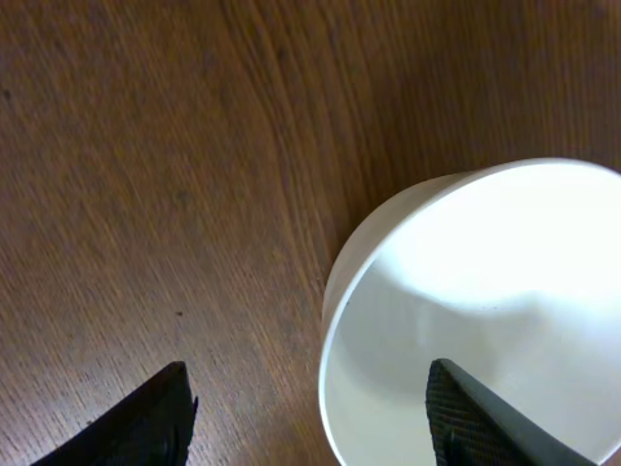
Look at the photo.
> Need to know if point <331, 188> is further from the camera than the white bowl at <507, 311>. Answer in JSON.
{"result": false}
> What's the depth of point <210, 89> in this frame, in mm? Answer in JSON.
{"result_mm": 133}
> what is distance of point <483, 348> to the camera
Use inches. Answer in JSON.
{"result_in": 6.8}
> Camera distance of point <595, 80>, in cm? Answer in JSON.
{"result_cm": 15.7}
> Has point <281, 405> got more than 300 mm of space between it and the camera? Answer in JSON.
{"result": false}
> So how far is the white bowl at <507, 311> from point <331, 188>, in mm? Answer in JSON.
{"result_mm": 91}
